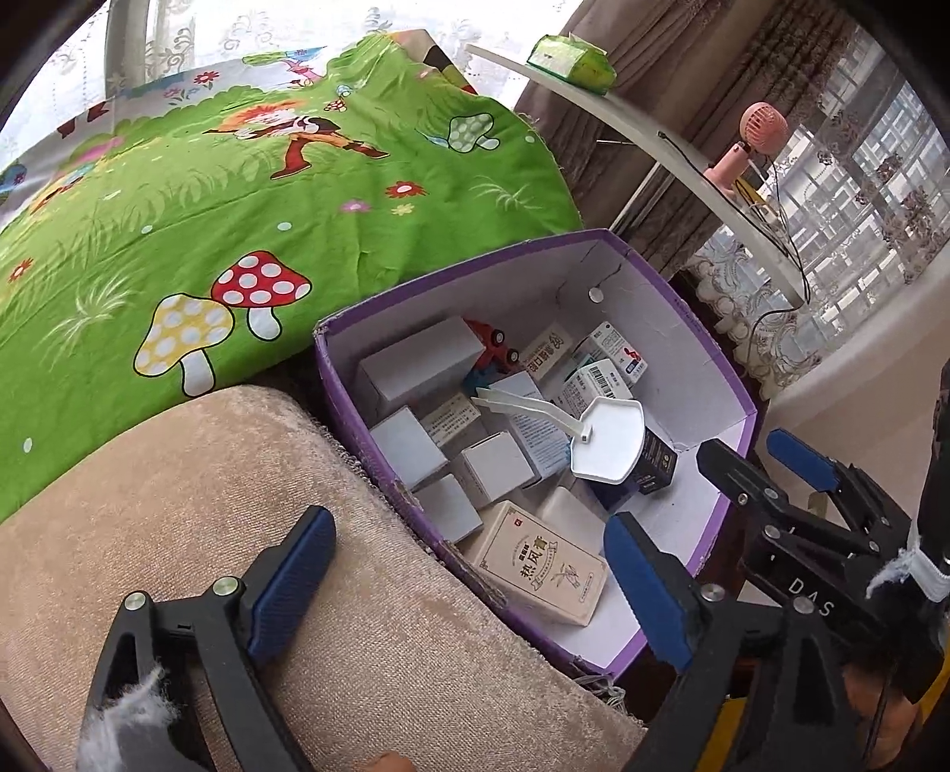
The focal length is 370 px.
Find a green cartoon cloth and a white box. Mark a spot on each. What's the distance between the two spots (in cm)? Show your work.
Green cartoon cloth: at (179, 239), depth: about 17.6 cm
White box: at (414, 456), depth: about 19.4 cm
Offset across the image: about 22.6 cm
Depth offset = 19.4 - 17.6 = 1.8 cm
Straight-line distance = sqrt(offset across the image^2 + depth offset^2) = sqrt(22.6^2 + 1.8^2) = 22.7 cm
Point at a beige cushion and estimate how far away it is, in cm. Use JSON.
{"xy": [397, 658], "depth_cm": 7.6}
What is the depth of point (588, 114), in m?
0.738
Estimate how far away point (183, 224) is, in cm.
18.2
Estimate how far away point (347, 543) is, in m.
0.102
